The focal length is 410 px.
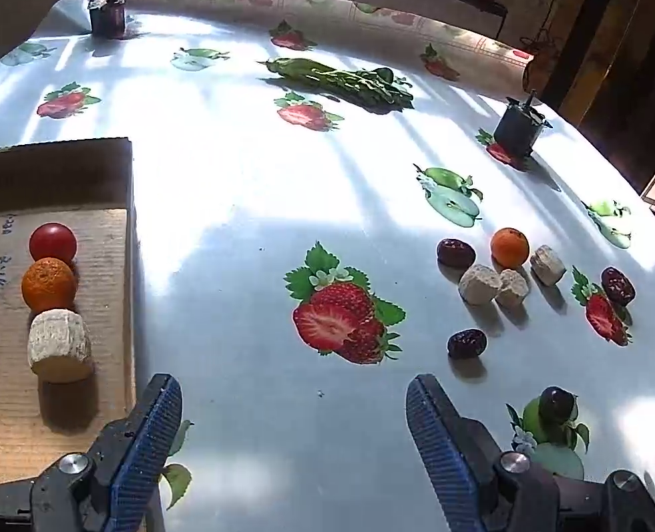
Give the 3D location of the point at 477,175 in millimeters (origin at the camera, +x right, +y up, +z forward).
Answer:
(165, 98, 424)

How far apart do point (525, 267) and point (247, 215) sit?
242mm

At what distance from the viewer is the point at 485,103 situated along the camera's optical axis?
605mm

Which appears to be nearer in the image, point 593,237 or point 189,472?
point 189,472

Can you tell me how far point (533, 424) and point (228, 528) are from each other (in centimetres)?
19.6

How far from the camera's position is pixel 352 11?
0.60 m

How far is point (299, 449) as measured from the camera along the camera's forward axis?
192 mm

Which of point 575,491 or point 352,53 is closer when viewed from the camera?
point 575,491

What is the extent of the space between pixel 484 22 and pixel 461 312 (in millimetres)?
1383

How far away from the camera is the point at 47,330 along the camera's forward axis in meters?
0.16

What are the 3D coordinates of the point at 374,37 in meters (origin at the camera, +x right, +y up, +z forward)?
(0.086, 0.389, 0.622)

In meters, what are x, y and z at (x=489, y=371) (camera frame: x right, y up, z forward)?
(0.109, -0.069, 0.253)

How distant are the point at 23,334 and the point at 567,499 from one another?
0.25m

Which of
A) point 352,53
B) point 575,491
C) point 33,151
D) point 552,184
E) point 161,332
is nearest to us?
point 575,491

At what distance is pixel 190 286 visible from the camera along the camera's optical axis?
0.24 m

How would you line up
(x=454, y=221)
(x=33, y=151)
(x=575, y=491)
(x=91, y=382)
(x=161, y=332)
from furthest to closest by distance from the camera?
(x=454, y=221), (x=33, y=151), (x=161, y=332), (x=91, y=382), (x=575, y=491)

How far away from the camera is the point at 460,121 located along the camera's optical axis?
519mm

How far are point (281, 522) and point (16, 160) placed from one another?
30.2 cm

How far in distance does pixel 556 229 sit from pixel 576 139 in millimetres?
270

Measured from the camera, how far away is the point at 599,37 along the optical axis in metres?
1.03

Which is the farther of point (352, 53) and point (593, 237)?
point (352, 53)

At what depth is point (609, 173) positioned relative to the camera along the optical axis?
1.594 feet

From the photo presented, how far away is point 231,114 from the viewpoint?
386mm
